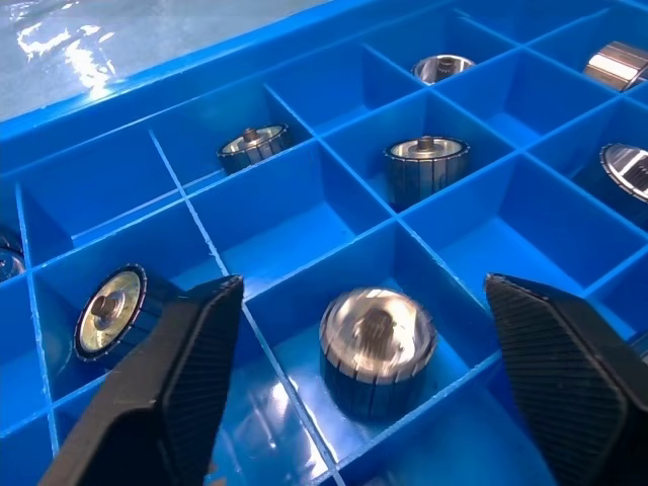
What depth does the camera see the spot at (x=310, y=27) at? (Unit: centimeters) No need to be exact. Write numbers in words.

seventeen centimetres

What's the as-the-crow-flies distance from the spot at (x=369, y=410) to the spot at (x=310, y=27)? (Unit: centimeters) No need to be exact. Write numbers in words.

fifteen centimetres

Farther one, the spot at (x=117, y=237) or the spot at (x=370, y=355)?

the spot at (x=117, y=237)

What's nearer the camera in this picture, the spot at (x=369, y=410) or the spot at (x=535, y=372)?

the spot at (x=535, y=372)

